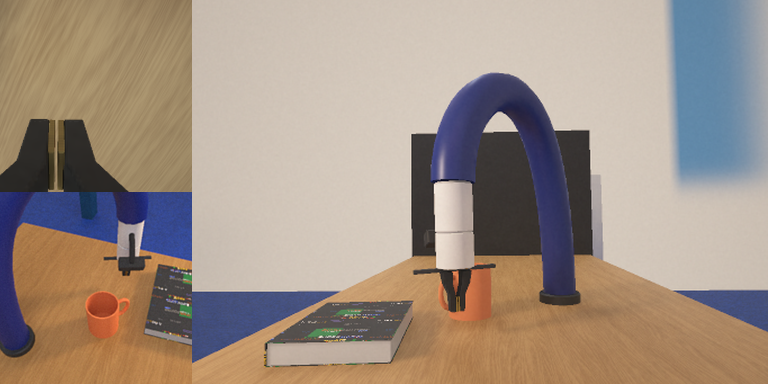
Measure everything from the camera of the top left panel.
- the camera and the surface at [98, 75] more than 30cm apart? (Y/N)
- N
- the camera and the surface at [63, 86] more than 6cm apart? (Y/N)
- Y
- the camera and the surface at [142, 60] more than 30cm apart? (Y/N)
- N
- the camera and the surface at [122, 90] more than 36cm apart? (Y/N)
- N
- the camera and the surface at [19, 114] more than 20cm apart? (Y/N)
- N
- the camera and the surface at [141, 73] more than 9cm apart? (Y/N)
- Y
